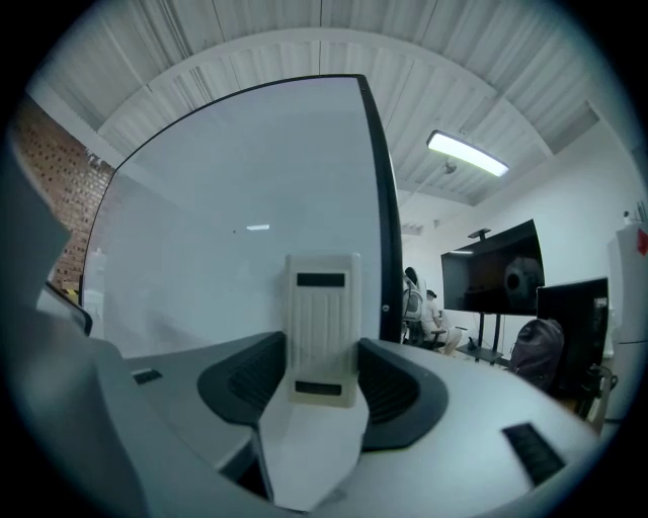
The spot at <375, 268> sits 0.132 m from the camera.
Seen from the camera, the cream ribbed eraser located at <322, 329> lies at a depth of 0.091 m.
Relative to the camera, the spot at <258, 244> sits at a depth of 0.145 m.
The range from the camera to the spot at <219, 322> is 0.133 m.
The image puts the spot at <302, 378> at a depth of 0.090 m.
